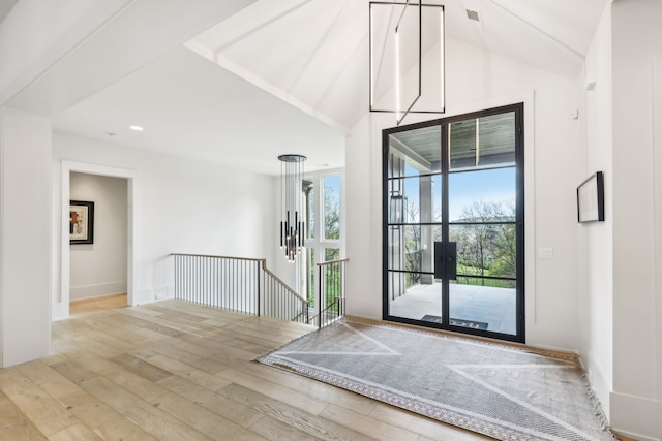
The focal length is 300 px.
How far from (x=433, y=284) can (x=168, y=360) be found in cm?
326

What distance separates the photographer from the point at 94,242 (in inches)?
250

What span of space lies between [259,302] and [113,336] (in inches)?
75.3

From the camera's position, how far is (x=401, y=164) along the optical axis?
443 cm

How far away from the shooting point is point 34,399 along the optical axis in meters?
2.43

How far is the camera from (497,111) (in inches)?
145

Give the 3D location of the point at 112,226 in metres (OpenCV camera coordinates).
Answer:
(-4.76, 0.14, 6.61)

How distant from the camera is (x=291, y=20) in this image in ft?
9.34

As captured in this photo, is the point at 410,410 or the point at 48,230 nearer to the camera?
the point at 410,410

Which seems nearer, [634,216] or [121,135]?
[634,216]

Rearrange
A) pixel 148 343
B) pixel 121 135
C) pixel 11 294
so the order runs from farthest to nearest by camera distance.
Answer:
1. pixel 121 135
2. pixel 148 343
3. pixel 11 294

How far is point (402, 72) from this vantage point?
14.3ft

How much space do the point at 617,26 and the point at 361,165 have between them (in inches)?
120

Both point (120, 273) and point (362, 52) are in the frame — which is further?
point (120, 273)

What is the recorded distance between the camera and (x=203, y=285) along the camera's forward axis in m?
6.08

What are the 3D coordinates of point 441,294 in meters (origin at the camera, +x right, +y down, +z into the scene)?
(1.45, 0.98, 4.00)

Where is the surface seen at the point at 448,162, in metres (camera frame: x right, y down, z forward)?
(1.54, -0.76, 3.99)

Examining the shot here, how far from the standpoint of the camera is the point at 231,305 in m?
6.78

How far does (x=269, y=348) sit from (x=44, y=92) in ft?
10.7

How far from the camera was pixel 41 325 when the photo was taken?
126 inches

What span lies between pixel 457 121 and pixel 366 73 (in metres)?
1.38

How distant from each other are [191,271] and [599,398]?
20.3ft

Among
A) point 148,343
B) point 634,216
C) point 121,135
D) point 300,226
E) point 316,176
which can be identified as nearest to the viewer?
point 634,216
